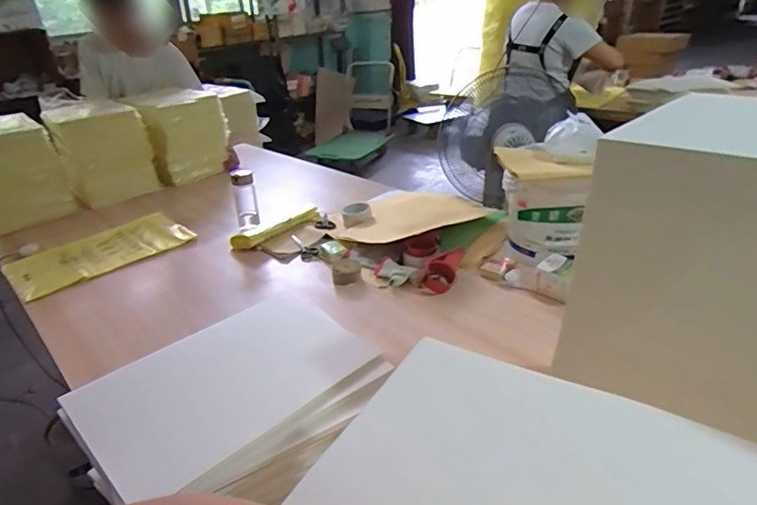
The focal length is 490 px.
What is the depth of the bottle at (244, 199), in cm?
155.7
